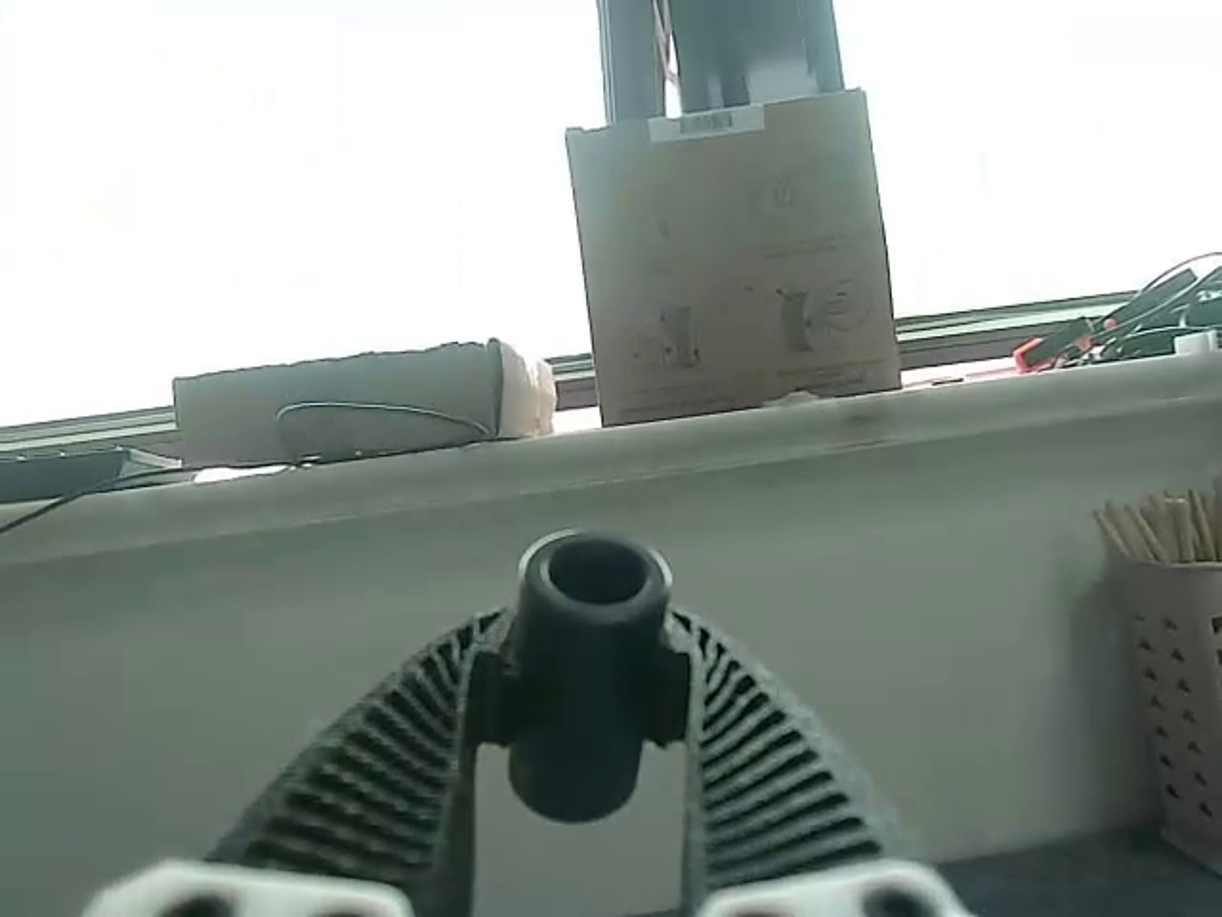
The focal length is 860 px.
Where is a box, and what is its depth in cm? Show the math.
Location: (732, 220)
Edge pixels: (585, 277), (882, 238)
Apparent size = √((882 - 585)² + (277 - 238)²) = 300 px
Actual size ≈ 18.2 cm
Depth = focal length × actual size / apparent size = 860 × 18.2 / 300 = 52.2 cm
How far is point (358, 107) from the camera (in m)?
0.766
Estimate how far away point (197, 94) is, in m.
0.754
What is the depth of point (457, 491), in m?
0.450
